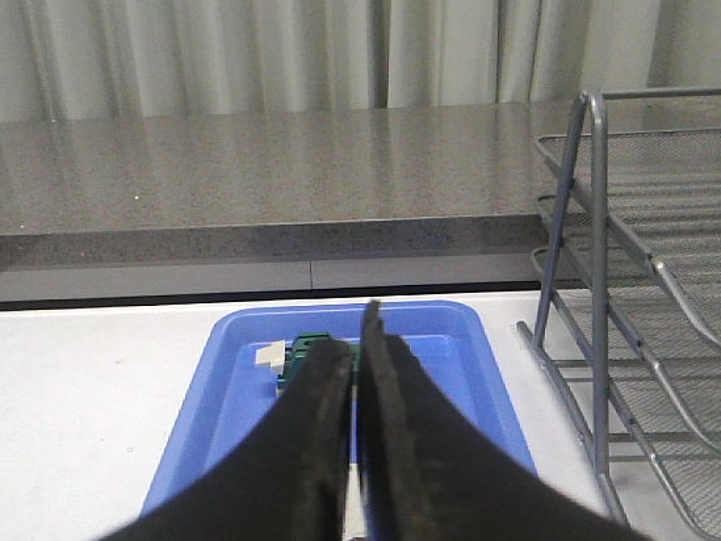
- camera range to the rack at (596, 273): 43.3 centimeters.
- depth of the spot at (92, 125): 118.6 centimeters.
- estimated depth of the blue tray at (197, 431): 51.2 centimeters.
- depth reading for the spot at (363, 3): 111.9 centimeters.
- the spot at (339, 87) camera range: 121.5 centimeters.
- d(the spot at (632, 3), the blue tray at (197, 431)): 108.2 centimeters.
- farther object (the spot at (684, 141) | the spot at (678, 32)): The spot at (678, 32).
